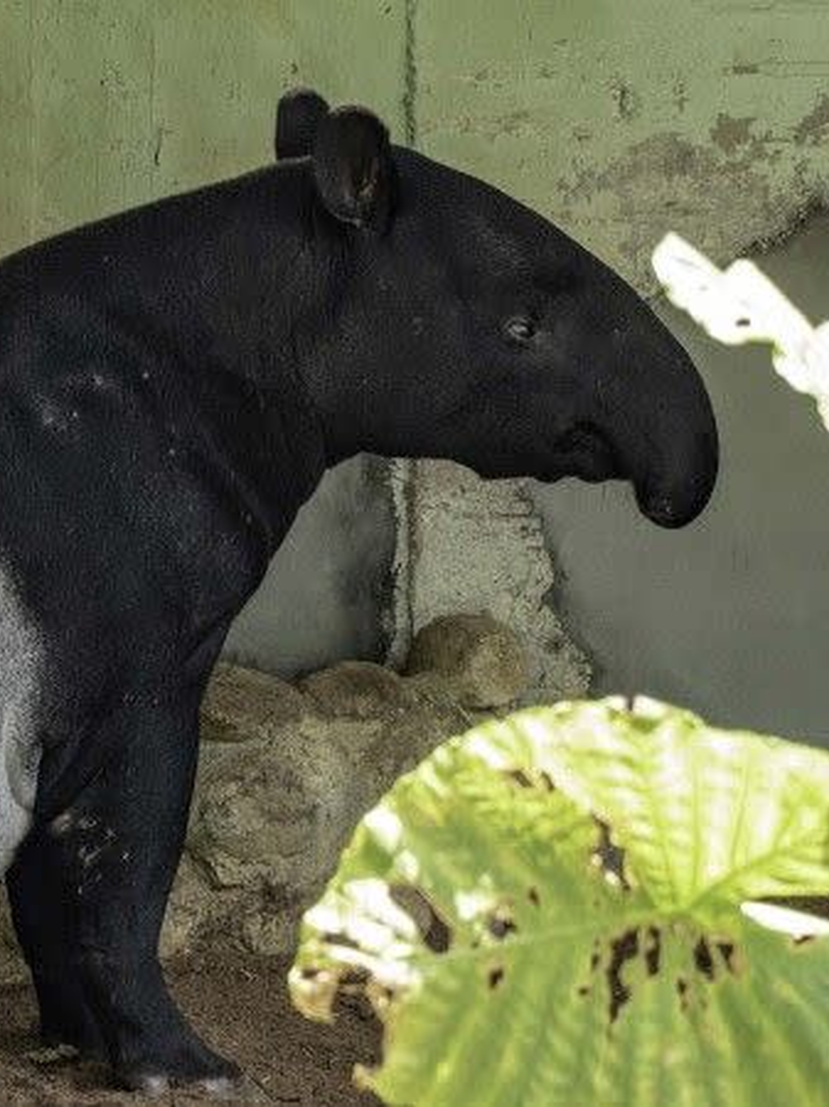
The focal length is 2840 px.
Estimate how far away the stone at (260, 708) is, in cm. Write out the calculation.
Edges: (202, 706), (306, 706)
True span ~ 20.9 cm
Span in the image = 306 - 202 = 104 px
Depth = focal length * true span / span in the image = 2840 * 20.9 / 104 = 570.7 cm
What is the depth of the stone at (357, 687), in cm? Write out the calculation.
Edges: (299, 691), (411, 685)
True span ~ 22.9 cm
Span in the image = sqrt((411 - 299)**2 + (691 - 685)**2) = 112 px
Depth = focal length * true span / span in the image = 2840 * 22.9 / 112 = 580.7 cm
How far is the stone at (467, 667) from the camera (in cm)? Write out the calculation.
Edges: (404, 662), (531, 663)
True span ~ 26.6 cm
Span in the image = sqrt((531 - 404)**2 + (663 - 662)**2) = 127 px
Depth = focal length * true span / span in the image = 2840 * 26.6 / 127 = 594.8 cm
